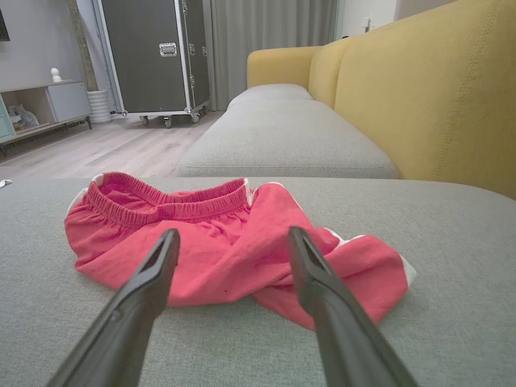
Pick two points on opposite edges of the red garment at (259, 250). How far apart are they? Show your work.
Actual size ≈ 31.2 cm
Edges: (65, 219), (414, 275)
Size in the image = √((414 - 65)² + (275 - 219)²) = 353 px
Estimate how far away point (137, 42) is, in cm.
234.3
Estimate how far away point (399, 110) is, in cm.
67.5
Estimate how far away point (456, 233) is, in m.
0.29
